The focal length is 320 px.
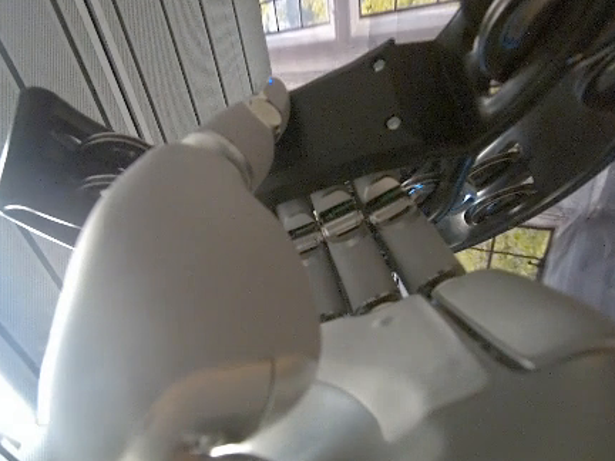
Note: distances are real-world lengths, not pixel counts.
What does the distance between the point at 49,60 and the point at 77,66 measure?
84 millimetres

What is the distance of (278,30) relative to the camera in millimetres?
719

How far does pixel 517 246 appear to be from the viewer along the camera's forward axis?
0.63 meters

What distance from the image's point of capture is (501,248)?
646 mm

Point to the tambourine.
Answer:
[543, 108]

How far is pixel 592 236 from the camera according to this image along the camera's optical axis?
22.43 inches

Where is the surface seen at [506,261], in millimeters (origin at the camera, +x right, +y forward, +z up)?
(382, 654, -56)

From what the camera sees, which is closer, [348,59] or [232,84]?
[348,59]

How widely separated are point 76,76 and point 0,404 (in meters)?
1.08

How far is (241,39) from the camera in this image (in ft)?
5.08

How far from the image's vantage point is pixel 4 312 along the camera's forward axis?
0.97 meters

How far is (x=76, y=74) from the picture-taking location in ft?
3.51

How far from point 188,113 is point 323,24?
1.00 metres

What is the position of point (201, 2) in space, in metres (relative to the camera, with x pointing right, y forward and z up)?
(-0.471, 1.388, 0.917)

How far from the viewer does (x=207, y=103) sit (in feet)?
4.95

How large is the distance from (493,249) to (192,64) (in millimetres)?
1374

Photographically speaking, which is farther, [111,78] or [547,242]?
[111,78]
